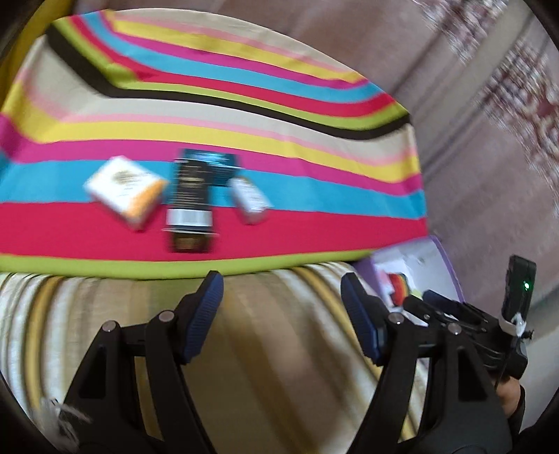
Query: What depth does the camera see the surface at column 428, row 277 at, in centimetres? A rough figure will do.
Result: roughly 44 centimetres
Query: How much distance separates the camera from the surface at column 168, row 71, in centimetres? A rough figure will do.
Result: roughly 35 centimetres
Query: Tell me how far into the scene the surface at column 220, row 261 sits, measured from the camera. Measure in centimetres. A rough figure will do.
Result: roughly 19 centimetres
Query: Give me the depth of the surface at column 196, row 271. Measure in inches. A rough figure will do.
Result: roughly 7 inches
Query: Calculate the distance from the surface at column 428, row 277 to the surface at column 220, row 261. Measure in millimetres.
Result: roughly 513 millimetres
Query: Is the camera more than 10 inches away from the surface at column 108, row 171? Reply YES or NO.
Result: NO
